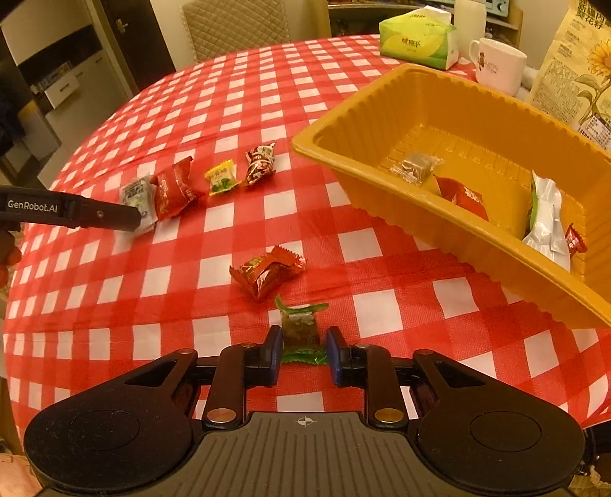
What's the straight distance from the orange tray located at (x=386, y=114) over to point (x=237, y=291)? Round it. about 8 inches
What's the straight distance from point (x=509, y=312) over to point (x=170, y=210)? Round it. about 12 inches
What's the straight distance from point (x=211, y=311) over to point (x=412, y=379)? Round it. about 6 inches
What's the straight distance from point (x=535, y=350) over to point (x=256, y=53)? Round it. about 28 inches
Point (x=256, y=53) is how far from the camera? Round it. about 21 inches
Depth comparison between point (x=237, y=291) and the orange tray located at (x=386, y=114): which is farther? the orange tray located at (x=386, y=114)
